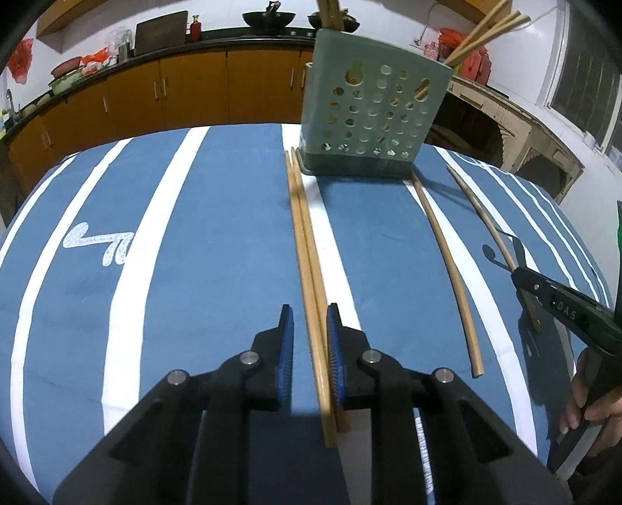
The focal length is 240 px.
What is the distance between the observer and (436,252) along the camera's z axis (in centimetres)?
18.7

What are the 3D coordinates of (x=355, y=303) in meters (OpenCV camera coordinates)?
(0.028, 0.032, 0.146)

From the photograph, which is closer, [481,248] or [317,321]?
[317,321]

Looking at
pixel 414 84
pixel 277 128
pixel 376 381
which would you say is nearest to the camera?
pixel 376 381

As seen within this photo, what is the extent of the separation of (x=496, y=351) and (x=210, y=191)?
0.27 metres

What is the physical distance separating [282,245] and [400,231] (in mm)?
102

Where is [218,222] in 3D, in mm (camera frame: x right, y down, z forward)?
(-72, -23, 175)

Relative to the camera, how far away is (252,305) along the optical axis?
0.447ft

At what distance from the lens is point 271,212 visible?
0.19 metres

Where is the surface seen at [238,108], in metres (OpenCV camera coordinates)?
(-0.399, -0.800, 1.111)

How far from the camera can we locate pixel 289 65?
96.3cm

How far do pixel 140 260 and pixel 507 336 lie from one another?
0.29 meters

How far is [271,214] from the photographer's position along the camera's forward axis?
0.19 meters

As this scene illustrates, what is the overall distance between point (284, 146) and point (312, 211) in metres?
0.12

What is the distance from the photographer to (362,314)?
0.14 m

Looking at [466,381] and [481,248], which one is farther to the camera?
[481,248]

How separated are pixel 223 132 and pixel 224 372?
303 mm

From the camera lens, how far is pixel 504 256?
20.0 centimetres

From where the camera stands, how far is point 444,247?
0.19 meters

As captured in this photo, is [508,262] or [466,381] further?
[508,262]

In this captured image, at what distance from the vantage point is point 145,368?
0.324 ft

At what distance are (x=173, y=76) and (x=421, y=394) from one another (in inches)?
58.06

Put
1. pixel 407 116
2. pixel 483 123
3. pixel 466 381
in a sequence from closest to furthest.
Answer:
1. pixel 466 381
2. pixel 407 116
3. pixel 483 123
